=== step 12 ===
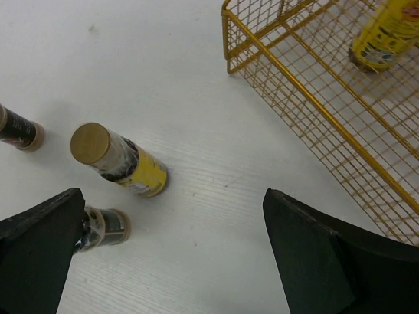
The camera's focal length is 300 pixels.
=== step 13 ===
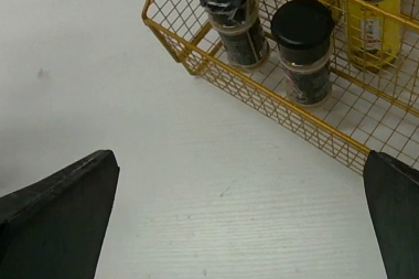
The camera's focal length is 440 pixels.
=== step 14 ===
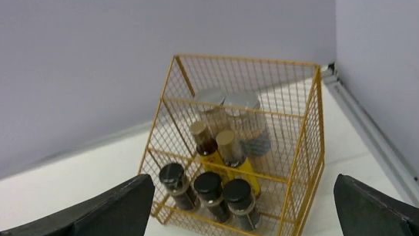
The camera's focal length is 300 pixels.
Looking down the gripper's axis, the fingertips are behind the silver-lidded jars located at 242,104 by 0.264 metres.
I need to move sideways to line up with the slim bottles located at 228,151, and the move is 0.019 metres to the left.
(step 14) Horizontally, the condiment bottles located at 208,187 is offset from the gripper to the left.
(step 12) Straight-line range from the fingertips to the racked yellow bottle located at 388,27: 0.218 metres.
